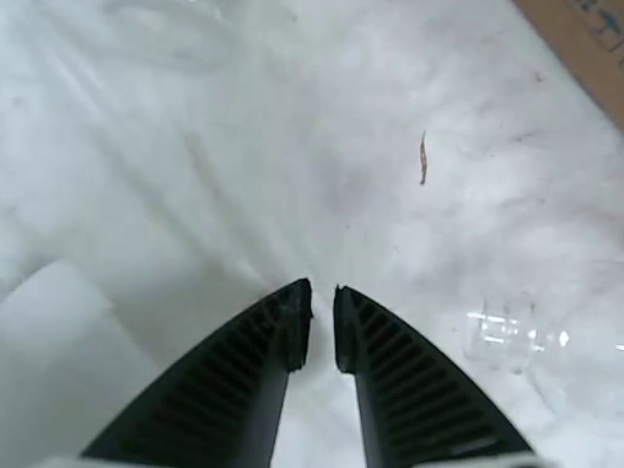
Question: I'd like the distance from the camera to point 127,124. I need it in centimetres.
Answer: approximately 16.5cm

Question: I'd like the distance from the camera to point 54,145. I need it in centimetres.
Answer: approximately 16.5cm

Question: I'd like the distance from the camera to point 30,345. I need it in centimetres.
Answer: approximately 15.7cm

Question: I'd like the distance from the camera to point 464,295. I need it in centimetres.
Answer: approximately 16.0cm

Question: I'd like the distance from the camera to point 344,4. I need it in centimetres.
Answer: approximately 17.0cm

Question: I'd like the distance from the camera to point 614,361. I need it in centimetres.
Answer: approximately 15.5cm

